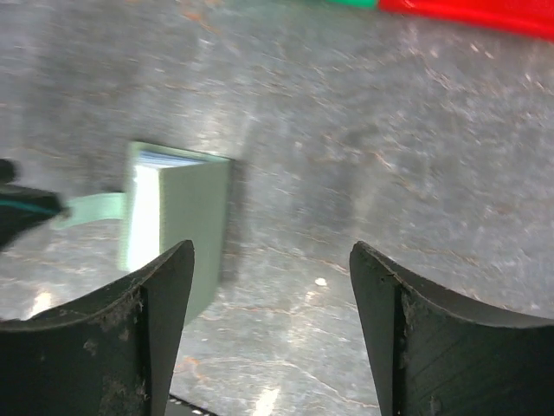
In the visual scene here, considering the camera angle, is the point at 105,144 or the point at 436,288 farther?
the point at 105,144

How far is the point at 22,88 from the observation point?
262mm

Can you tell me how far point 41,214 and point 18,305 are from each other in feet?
0.547

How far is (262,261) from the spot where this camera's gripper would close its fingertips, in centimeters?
11.8

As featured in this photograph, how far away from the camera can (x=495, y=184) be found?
0.236 metres

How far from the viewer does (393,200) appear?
9.69 inches

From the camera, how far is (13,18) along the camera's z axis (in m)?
0.253

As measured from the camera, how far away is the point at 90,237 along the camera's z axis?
27.7 cm

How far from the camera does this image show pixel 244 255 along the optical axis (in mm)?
265

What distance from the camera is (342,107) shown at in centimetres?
23.9

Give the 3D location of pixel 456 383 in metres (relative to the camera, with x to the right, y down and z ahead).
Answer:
(0.035, 0.034, 0.065)

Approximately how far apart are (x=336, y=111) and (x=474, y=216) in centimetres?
12.5

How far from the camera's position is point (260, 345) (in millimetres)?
278

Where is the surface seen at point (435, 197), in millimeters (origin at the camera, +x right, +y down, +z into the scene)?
(115, -9, 242)

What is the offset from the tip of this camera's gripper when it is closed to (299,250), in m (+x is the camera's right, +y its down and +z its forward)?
(0.020, 0.014, 0.111)

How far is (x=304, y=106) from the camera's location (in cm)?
24.1

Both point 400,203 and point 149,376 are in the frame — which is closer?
point 149,376

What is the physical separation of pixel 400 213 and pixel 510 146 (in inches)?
3.39

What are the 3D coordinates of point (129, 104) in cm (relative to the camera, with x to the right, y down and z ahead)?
(-11.0, -7.9, 25.5)

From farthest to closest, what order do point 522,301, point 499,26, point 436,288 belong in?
point 522,301, point 499,26, point 436,288

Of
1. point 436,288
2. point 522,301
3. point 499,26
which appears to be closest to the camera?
point 436,288

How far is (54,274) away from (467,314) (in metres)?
0.317

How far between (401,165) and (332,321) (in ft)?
0.425

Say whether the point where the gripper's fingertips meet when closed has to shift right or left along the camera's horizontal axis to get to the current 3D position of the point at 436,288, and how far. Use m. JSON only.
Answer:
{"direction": "right", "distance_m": 0.047}

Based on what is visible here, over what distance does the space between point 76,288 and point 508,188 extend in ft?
1.140

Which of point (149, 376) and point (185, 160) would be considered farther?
point (185, 160)

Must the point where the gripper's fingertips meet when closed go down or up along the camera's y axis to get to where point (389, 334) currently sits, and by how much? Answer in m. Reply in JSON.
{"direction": "down", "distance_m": 0.019}
